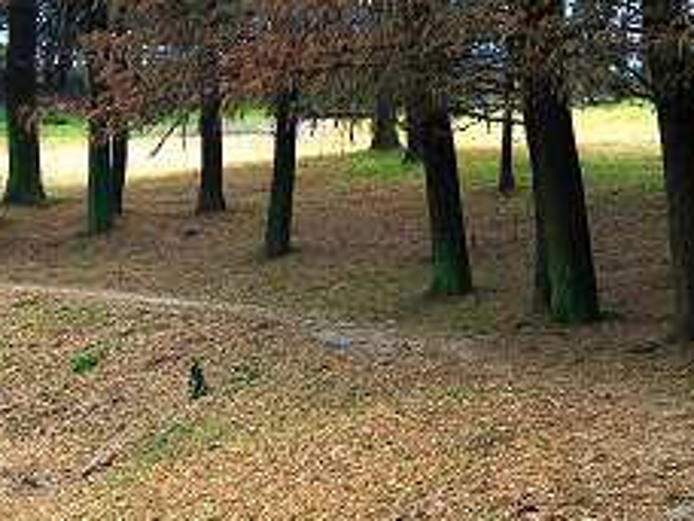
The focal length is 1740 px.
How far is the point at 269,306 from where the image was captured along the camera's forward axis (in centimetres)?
2122

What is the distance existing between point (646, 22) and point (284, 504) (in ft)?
13.8

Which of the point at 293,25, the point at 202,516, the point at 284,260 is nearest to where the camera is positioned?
the point at 202,516

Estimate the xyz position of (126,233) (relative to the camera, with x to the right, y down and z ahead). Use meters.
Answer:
(-3.44, -0.44, 27.79)

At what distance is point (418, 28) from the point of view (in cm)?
1423

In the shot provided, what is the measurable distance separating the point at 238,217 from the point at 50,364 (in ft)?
30.6

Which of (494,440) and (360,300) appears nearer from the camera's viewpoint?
(494,440)

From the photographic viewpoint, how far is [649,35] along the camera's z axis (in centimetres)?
1220

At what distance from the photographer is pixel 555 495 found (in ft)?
32.5

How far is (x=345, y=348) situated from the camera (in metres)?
17.4

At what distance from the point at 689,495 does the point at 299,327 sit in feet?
32.3

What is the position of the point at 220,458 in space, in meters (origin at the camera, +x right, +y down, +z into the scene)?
(-0.97, 1.53, 13.75)

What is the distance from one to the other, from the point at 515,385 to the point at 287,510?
3980 mm

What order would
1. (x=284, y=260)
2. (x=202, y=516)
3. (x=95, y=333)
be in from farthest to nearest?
(x=284, y=260) → (x=95, y=333) → (x=202, y=516)

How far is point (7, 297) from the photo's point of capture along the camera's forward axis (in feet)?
75.9

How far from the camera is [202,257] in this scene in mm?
25603

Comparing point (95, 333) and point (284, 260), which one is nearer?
point (95, 333)

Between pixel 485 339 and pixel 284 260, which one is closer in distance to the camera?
pixel 485 339

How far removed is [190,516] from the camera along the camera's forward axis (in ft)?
38.8

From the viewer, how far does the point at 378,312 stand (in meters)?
20.2

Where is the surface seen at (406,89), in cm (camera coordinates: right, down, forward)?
(53, -152, 1551)

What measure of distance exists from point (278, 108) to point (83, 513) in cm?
691

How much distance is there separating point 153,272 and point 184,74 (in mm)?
7891
